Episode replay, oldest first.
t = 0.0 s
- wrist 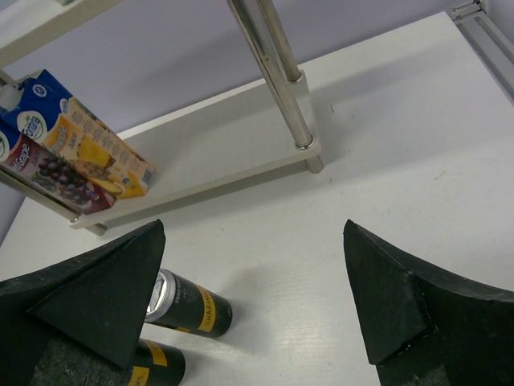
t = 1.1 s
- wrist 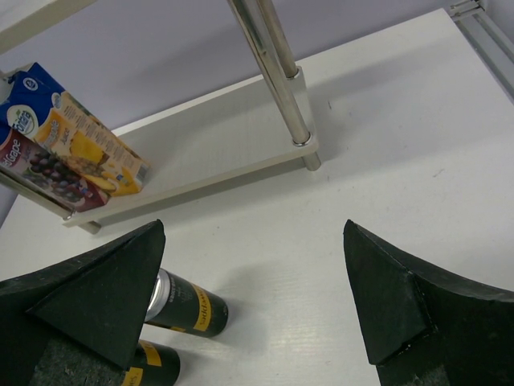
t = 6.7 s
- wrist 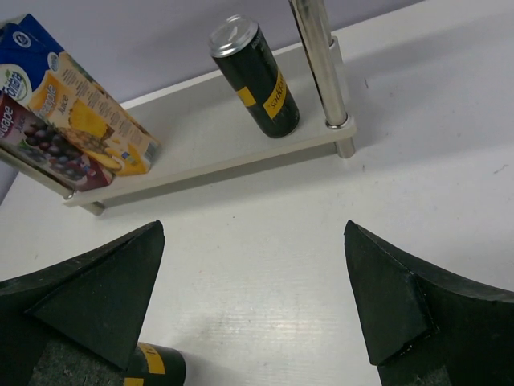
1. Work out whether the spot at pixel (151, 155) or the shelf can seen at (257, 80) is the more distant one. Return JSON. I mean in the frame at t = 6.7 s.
{"answer": "spot at pixel (151, 155)"}
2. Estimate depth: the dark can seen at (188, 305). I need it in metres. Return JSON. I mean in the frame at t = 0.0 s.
{"answer_m": 0.346}
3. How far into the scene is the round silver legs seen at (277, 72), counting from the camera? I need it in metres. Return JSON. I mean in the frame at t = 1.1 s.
{"answer_m": 0.363}
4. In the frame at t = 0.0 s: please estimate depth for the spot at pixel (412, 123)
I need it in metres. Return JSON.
{"answer_m": 0.488}
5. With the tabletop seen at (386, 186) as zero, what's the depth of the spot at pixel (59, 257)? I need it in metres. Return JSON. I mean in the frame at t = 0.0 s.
{"answer_m": 0.200}
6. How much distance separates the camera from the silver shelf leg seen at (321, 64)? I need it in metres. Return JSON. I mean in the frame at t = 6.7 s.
{"answer_m": 0.317}
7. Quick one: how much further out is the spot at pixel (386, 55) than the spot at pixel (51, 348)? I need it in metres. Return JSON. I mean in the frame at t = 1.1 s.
{"answer_m": 0.507}
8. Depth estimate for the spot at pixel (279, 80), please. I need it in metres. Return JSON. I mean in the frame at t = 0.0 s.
{"answer_m": 0.371}
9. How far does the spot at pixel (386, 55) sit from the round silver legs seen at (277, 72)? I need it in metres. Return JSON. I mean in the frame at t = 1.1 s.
{"answer_m": 0.325}
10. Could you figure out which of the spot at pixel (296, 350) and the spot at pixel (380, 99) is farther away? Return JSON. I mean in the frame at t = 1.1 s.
{"answer": "spot at pixel (380, 99)"}
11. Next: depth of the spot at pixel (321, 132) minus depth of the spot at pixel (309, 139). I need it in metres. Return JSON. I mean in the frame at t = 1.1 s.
{"answer_m": 0.090}
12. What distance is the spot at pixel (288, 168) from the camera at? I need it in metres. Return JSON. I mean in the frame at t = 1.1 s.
{"answer_m": 0.527}
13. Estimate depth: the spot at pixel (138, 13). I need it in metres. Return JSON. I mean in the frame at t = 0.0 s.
{"answer_m": 0.598}
